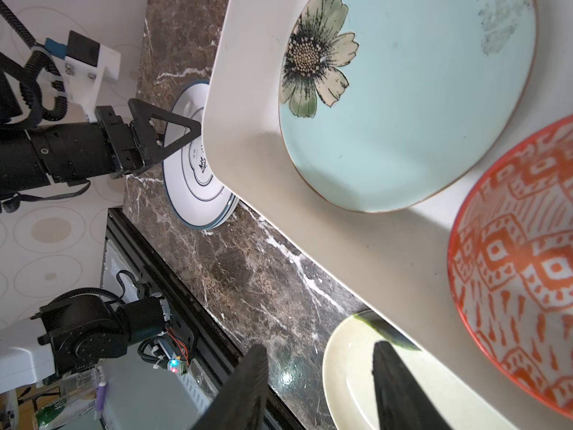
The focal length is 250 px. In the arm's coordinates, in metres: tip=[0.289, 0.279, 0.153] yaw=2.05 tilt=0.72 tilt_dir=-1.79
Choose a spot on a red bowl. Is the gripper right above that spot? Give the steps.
Red bowl: pixel (559, 255)
Spot straight below the gripper: (379, 299)
Error right in the picture: about 0.087 m
Error up in the picture: about 0.029 m
Picture right, in the arm's axes = (cos(yaw), sin(yaw)) = (cos(2.05), sin(2.05)) = (-0.461, 0.887)
Picture up, in the arm's axes = (-sin(yaw), cos(yaw)) = (-0.887, -0.461)
Move = error right * picture right + error up * picture up = 0.087 * (-0.461, 0.887) + 0.029 * (-0.887, -0.461) = (-0.066, 0.064) m
Target = tip + move = (0.289, 0.279) + (-0.066, 0.064) = (0.223, 0.343) m
Distance to move = sqrt((-0.066)^2 + 0.064^2) = 0.092 m
Lined up (within 0.02 m)? 0.092 >= 0.02, so no
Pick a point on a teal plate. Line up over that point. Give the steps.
Teal plate: pixel (404, 79)
Spot straight below the gripper: (379, 299)
Error right in the picture: about -0.002 m
Error up in the picture: about 0.152 m
Picture right, in the arm's axes = (cos(yaw), sin(yaw)) = (cos(2.05), sin(2.05)) = (-0.461, 0.887)
Picture up, in the arm's axes = (-sin(yaw), cos(yaw)) = (-0.887, -0.461)
Move = error right * picture right + error up * picture up = -0.002 * (-0.461, 0.887) + 0.152 * (-0.887, -0.461) = (-0.134, -0.072) m
Target = tip + move = (0.289, 0.279) + (-0.134, -0.072) = (0.155, 0.207) m
Distance to move = sqrt((-0.134)^2 + (-0.072)^2) = 0.152 m
Lined up before moving (within 0.02 m)? 0.152 >= 0.02, so no
